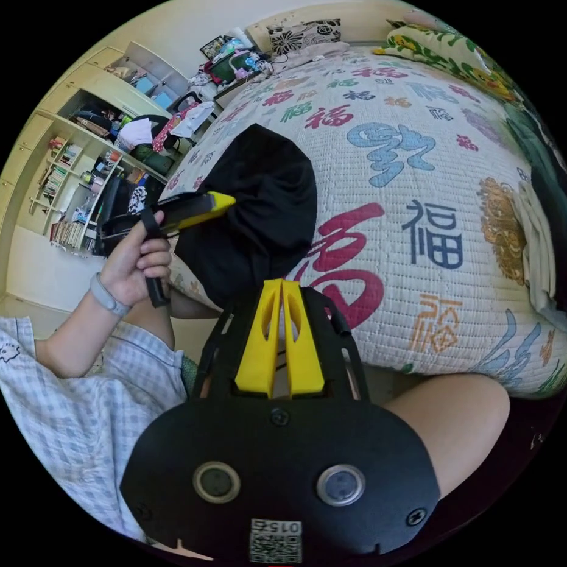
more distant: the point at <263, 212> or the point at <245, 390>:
the point at <263, 212>
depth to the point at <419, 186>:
5.8 in
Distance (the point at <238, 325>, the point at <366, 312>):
5.2 in
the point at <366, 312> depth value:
6.3 in
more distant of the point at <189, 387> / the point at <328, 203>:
the point at <189, 387>
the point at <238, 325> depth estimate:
3.3 in
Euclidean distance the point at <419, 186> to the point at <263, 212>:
7.8 in
